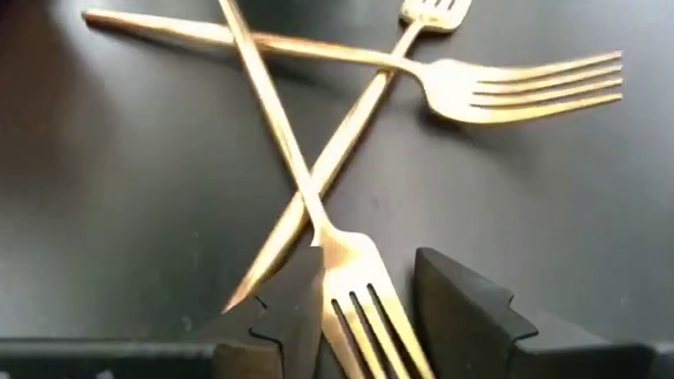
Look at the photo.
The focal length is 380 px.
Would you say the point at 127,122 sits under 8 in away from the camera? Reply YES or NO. YES
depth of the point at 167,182 Around 129 mm
